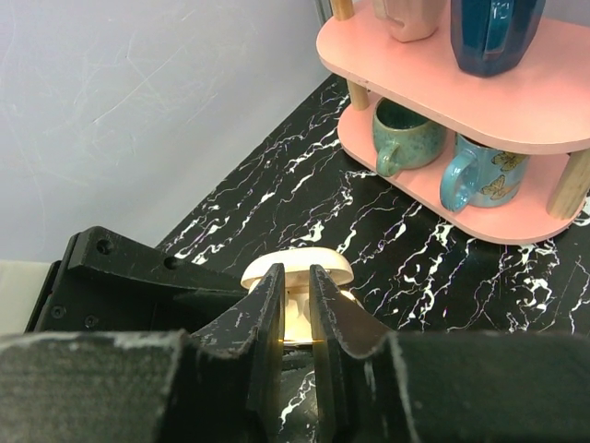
What's the depth of pixel 230,137 in this frame, in inches?

28.0 inches.

Looking at this photo, what's the depth of pixel 177,38, in inches?

22.1 inches.

What distance is pixel 563,267 from the camera at, in inches?

17.2 inches.

distance from camera to pixel 162,55, in inches?

21.9 inches.

Less than 60 inches between the lens and pixel 187,236?

Yes.

How far does pixel 475,264 lie from the point of view of this shot, in inches?

18.5 inches.

How far away from the viewer does pixel 40,349 sit, in inches?

1.3 inches.

What is the true 3D distance from pixel 475,264 to pixel 177,38, in inches?

21.7 inches.

